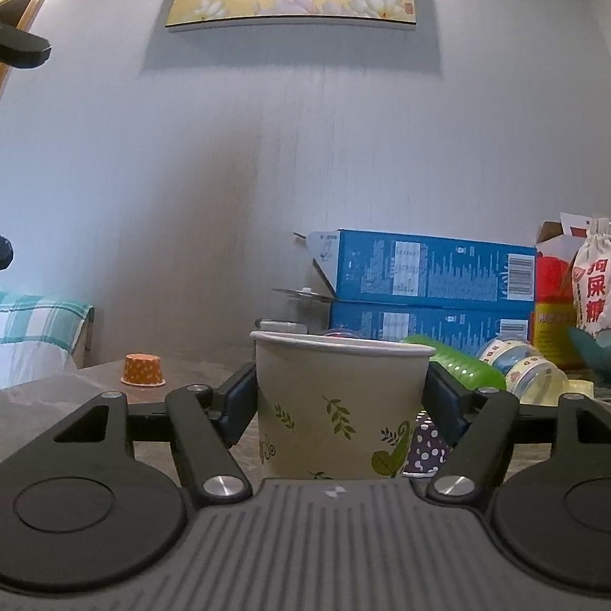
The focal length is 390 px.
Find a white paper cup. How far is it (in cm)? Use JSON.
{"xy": [338, 403], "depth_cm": 10.5}
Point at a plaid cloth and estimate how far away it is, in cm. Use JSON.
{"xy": [37, 317], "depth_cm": 68.2}
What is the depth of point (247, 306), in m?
0.808
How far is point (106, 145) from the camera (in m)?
0.829
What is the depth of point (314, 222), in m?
0.831
